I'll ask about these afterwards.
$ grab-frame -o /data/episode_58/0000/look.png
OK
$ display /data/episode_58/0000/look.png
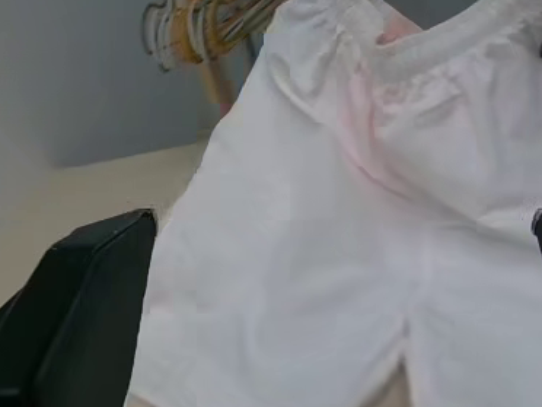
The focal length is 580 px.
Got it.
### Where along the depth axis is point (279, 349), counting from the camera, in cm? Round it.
38

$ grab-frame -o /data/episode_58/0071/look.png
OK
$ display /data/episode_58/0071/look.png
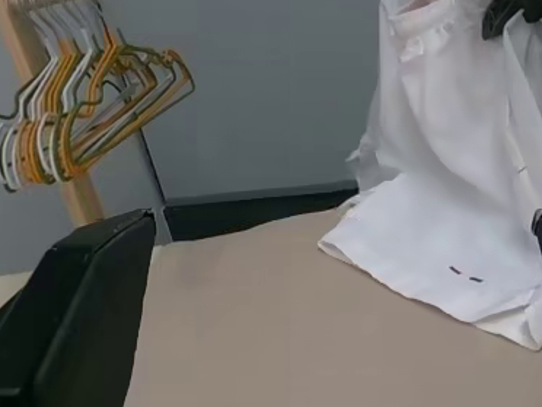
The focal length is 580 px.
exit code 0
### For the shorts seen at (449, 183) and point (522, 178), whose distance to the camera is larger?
shorts seen at (449, 183)

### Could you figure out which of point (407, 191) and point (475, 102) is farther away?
point (407, 191)

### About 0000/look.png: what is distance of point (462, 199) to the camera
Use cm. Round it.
37

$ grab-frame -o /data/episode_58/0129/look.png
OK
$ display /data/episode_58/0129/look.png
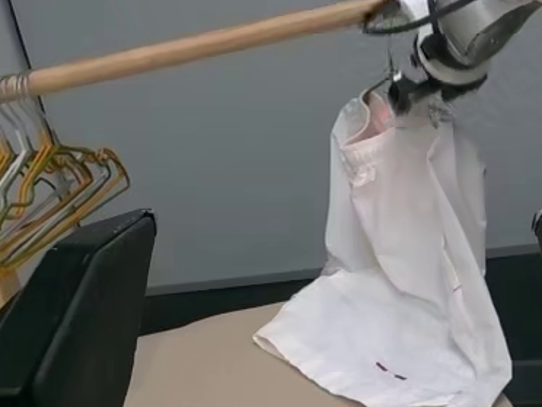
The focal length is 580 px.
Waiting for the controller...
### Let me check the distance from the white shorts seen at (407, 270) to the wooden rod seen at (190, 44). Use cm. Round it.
33

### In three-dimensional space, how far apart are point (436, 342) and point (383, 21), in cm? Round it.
33

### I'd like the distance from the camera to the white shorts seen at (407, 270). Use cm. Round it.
57

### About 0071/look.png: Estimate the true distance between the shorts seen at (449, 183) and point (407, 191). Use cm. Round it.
6

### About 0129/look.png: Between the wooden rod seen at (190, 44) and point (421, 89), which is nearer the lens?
point (421, 89)

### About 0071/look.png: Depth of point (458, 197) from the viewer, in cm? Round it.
56

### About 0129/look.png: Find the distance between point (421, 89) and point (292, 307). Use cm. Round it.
27

